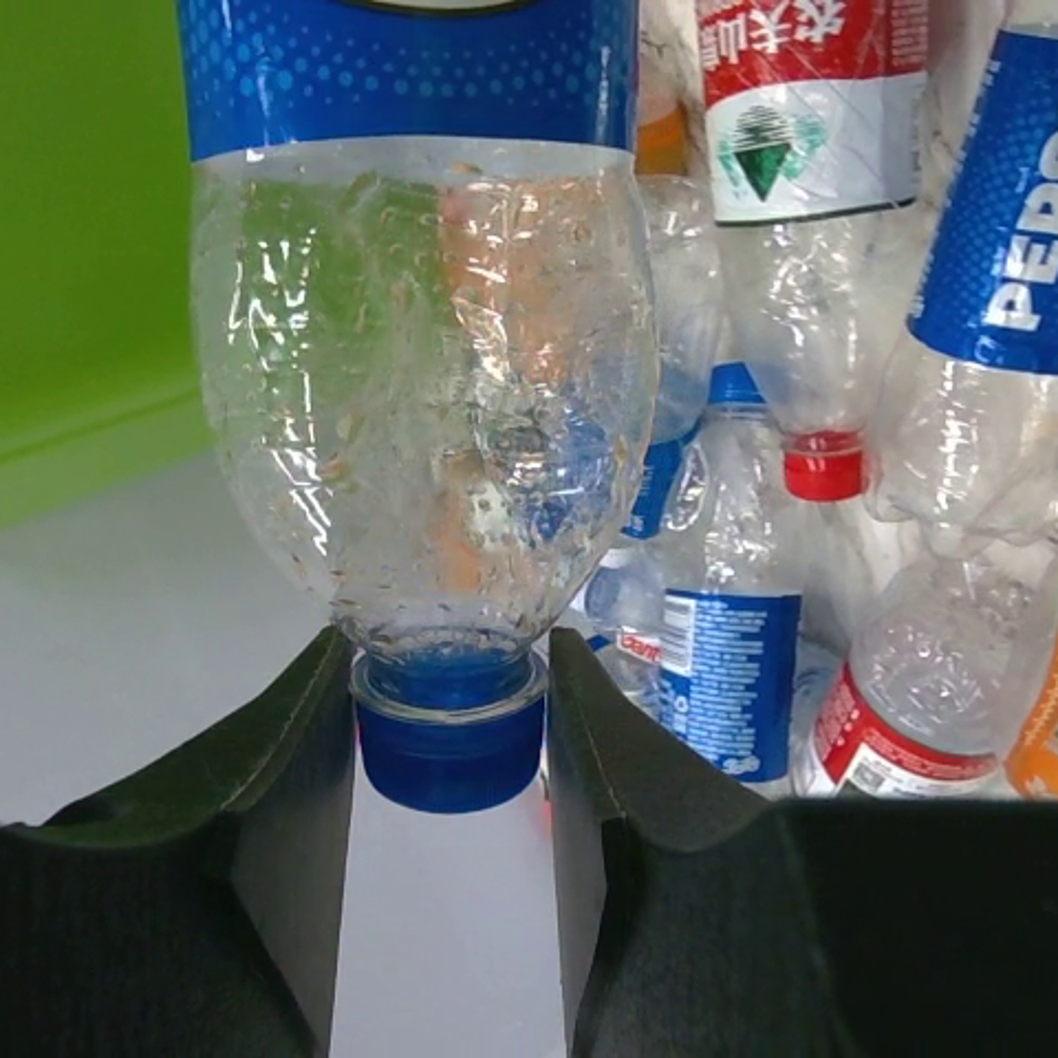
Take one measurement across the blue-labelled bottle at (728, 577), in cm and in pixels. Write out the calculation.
Real size ~ 5.6 cm
Edges: (664, 572), (803, 583)
Size in the image = sqrt((803 - 664)**2 + (583 - 572)**2) = 139 px
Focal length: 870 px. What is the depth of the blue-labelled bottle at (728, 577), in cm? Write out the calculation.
Depth = focal length * real size / size in the image = 870 * 5.6 / 139 = 35.1 cm
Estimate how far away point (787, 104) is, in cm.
25.5
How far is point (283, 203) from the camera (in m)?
0.09
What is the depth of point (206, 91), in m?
0.09
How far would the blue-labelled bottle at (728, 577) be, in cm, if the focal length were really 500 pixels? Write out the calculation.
Depth = focal length * real size / size in the image = 500 * 5.6 / 139 = 20.1 cm
